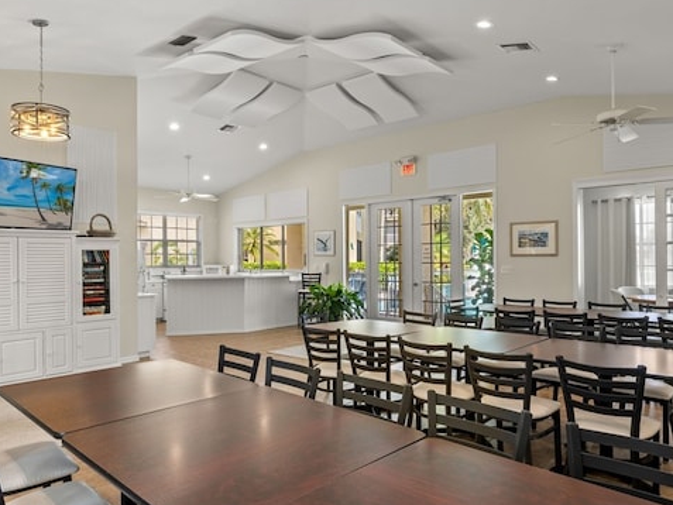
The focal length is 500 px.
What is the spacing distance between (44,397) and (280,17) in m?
3.93

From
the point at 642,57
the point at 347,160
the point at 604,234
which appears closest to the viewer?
the point at 642,57

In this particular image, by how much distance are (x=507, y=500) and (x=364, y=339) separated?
249cm

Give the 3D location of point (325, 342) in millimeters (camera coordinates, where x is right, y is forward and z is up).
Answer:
(-101, 4232, -763)

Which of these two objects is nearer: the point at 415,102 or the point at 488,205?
the point at 415,102

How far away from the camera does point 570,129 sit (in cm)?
713

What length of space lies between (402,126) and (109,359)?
6.03 meters

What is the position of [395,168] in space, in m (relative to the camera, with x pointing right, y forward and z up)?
(1.07, 9.15, 1.53)

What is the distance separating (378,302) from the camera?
9655 millimetres

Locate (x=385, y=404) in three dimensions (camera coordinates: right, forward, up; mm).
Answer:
(222, 2276, -691)

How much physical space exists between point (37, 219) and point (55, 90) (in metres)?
1.53

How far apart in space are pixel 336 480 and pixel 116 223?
5.51 m

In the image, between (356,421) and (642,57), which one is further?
(642,57)

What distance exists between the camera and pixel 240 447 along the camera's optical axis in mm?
1802

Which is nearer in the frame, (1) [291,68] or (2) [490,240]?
(1) [291,68]

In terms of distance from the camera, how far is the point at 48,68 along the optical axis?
5.44 m

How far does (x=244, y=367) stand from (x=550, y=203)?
5830 millimetres

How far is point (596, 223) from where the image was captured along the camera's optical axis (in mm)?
7945

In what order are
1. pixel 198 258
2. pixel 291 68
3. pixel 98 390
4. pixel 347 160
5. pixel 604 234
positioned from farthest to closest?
1. pixel 198 258
2. pixel 347 160
3. pixel 604 234
4. pixel 291 68
5. pixel 98 390

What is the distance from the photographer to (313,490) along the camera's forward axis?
4.88ft

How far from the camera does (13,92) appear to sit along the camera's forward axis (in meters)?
5.30

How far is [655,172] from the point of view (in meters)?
6.53

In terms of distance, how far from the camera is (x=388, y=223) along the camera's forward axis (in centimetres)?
943
